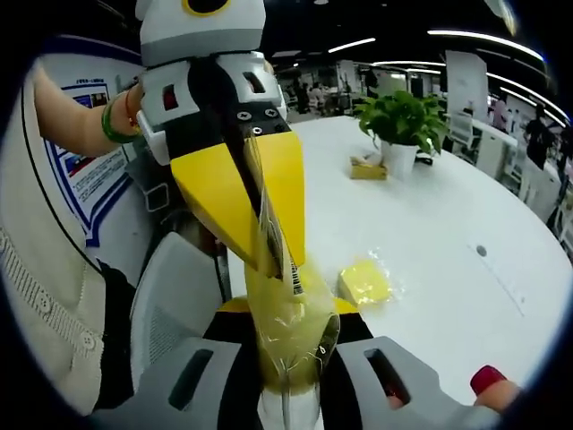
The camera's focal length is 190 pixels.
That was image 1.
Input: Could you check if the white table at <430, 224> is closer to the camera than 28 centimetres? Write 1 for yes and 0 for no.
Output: 0
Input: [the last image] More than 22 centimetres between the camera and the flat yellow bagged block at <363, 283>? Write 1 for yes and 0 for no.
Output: 1
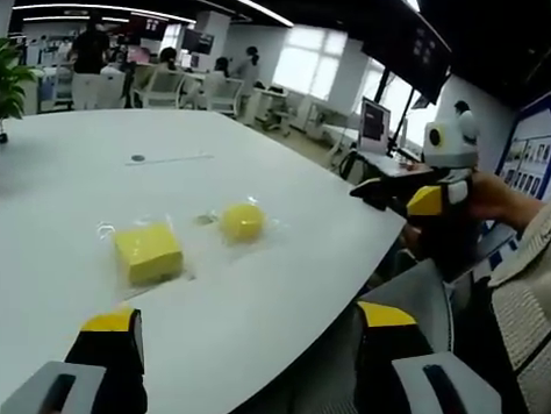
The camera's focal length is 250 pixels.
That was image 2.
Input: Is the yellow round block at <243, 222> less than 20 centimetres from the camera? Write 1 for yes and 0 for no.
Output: 0
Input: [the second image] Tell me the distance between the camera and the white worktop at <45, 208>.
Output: Its depth is about 30 centimetres.
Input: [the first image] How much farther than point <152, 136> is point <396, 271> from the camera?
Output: 28 centimetres farther.
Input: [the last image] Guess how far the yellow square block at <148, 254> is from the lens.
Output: About 29 centimetres.
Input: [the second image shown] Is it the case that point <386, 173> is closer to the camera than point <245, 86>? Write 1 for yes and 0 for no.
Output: 1
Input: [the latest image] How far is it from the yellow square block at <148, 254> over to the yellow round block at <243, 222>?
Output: About 18 centimetres, straight-line.
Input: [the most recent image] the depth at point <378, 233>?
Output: Point <378, 233> sits about 66 centimetres away.
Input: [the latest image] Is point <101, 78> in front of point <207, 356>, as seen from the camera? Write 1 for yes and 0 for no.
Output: 0
